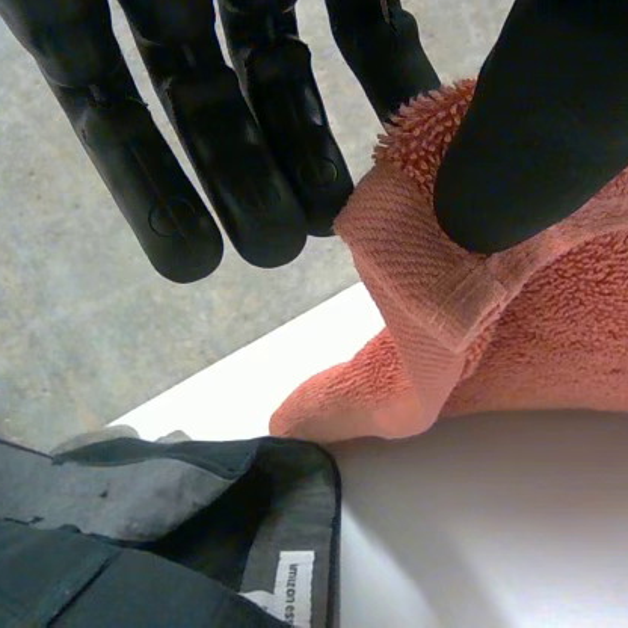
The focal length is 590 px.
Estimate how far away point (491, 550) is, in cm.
27.0
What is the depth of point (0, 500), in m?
0.318
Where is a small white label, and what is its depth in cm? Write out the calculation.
Location: (296, 566)
Edges: (274, 587), (311, 589)
Size in the image = √((311 − 274)² + (589 − 587)²) = 37 px
Actual size ≈ 1.6 cm
Depth = focal length × actual size / size in the image = 590 × 1.6 / 37 = 25.5 cm
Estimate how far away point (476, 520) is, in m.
0.288
